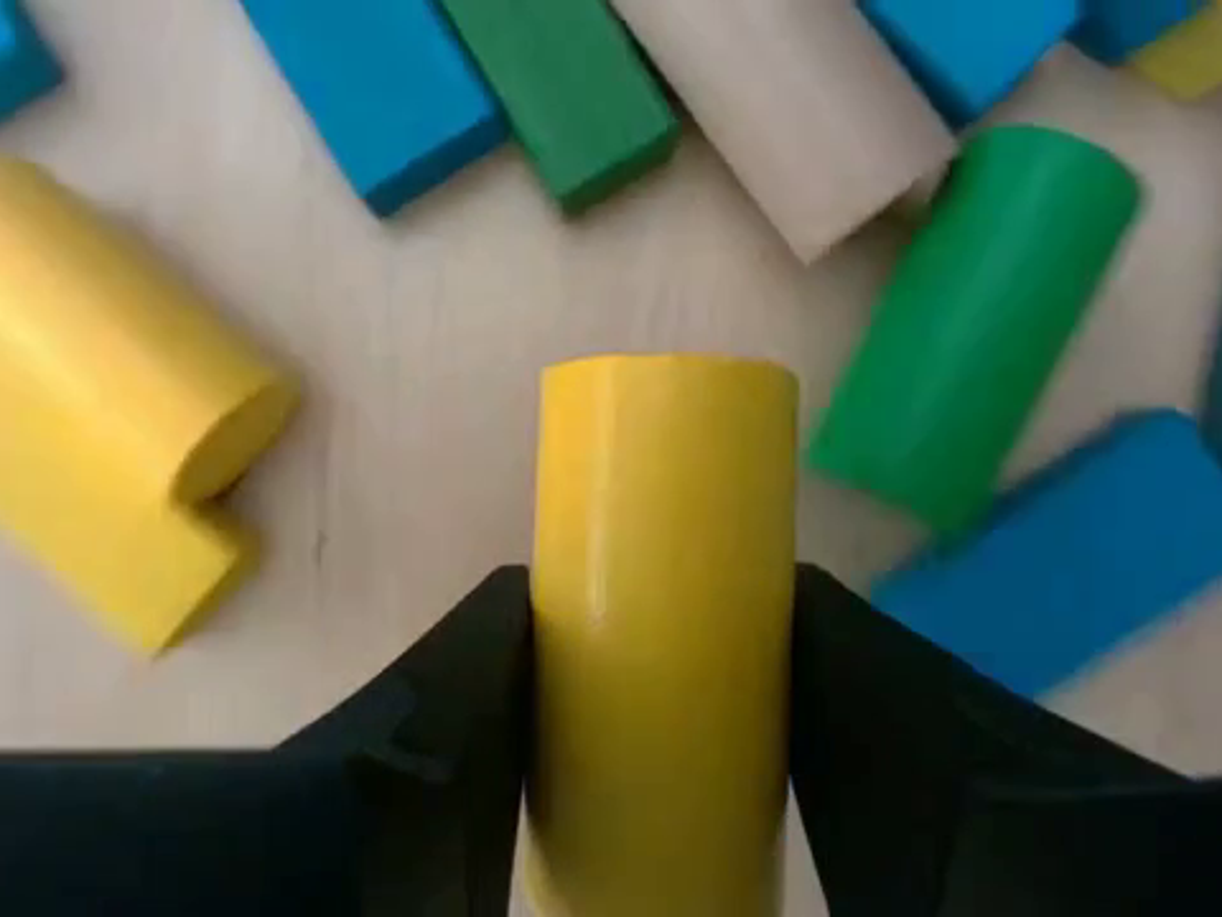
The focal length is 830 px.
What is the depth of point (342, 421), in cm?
15.4
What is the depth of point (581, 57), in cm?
13.7
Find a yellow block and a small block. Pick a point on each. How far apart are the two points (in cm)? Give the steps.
Yellow block: at (665, 429), depth: about 8.0 cm
Small block: at (1123, 531), depth: about 13.8 cm
Difference in the image plane: about 8.7 cm
Depth difference = 13.8 - 8.0 = 5.8 cm
Straight-line distance = sqrt(difference in the image plane^2 + depth difference^2) = sqrt(8.7^2 + 5.8^2) = 10.5 cm
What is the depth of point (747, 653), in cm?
8.1
